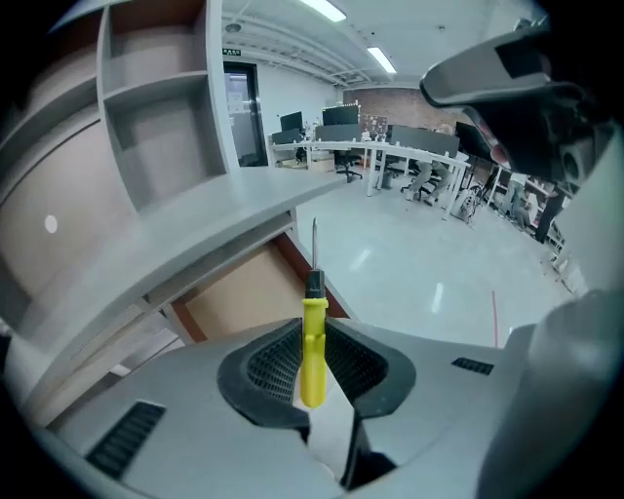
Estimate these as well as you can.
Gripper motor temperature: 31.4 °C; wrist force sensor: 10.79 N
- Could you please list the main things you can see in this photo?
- I can see a screwdriver held in a gripper, a shelving unit, an open drawer, desks with monitors, office chairs and ceiling lights.
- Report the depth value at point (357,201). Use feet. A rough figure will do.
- 7 ft
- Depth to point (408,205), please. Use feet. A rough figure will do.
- 7 ft
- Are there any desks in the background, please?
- Yes, there are.
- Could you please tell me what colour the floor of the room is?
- Pale grey or white.
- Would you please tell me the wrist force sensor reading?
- It reads 10.79 N.
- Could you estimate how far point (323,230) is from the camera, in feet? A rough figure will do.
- 5 ft
